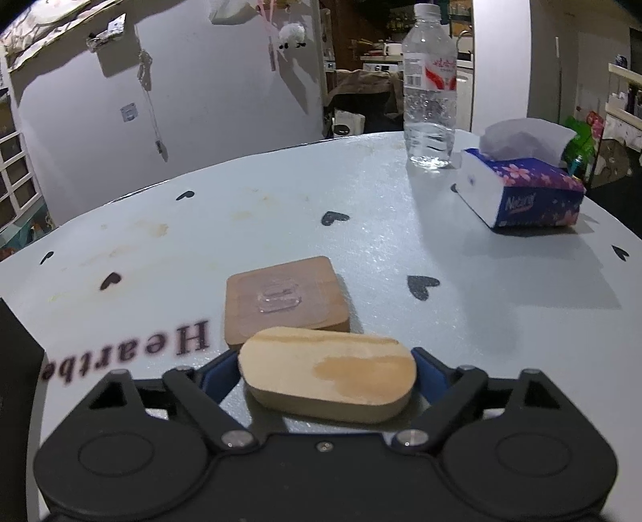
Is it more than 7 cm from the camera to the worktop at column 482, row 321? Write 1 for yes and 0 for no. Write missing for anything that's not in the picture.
1
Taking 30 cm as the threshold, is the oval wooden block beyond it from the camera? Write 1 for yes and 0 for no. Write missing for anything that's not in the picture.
0
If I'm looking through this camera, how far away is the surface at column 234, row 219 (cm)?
around 29.6 cm
